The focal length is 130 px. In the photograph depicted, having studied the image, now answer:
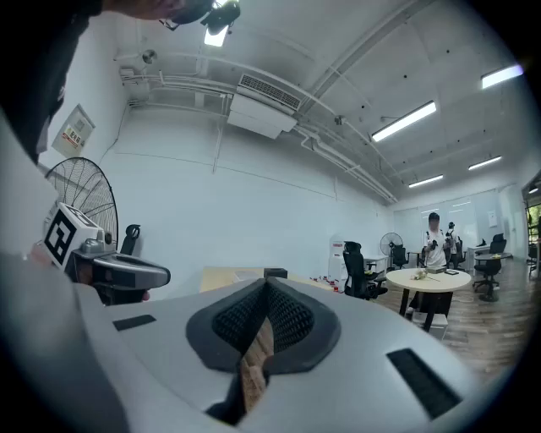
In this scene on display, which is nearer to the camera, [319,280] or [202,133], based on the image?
[202,133]

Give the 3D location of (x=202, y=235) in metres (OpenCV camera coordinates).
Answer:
(-0.842, 0.272, 1.477)

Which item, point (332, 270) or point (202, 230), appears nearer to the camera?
point (202, 230)

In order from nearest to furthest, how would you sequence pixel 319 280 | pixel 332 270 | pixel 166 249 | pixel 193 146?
pixel 166 249, pixel 193 146, pixel 319 280, pixel 332 270

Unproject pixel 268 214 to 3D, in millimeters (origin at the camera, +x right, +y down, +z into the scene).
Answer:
(-21, 8, 1903)

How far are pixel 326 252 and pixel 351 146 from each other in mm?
2273

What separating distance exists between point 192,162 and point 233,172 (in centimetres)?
60.7

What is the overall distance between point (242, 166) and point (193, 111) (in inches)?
51.49

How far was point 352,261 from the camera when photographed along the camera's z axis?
1.483 meters

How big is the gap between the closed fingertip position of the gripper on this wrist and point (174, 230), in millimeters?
1698

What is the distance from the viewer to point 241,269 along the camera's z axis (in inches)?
59.08

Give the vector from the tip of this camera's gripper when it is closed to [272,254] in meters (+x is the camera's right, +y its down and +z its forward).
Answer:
(0.048, 0.540, 1.718)

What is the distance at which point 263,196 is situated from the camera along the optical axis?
191.5cm

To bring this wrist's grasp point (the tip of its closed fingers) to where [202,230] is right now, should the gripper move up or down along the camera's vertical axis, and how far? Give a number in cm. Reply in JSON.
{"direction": "down", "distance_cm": 15.6}

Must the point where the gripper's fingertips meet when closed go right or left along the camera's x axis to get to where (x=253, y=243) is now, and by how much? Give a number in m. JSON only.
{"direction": "left", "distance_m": 0.224}

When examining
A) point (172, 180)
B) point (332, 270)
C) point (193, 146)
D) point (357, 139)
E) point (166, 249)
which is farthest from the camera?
point (357, 139)

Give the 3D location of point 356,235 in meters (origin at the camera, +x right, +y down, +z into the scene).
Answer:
(2.153, 0.541, 2.803)

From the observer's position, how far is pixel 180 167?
4.823ft

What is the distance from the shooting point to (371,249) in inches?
121.99

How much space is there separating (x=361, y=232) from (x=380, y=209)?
1.976 m

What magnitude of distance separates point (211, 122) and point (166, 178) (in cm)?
118.9

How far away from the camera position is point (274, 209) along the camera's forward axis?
1960mm

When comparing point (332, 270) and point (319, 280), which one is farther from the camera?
point (332, 270)

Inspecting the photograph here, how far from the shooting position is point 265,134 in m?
1.889

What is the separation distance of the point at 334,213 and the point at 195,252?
2.597m

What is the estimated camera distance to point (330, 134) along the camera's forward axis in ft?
6.778

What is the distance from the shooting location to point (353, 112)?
182.0 cm
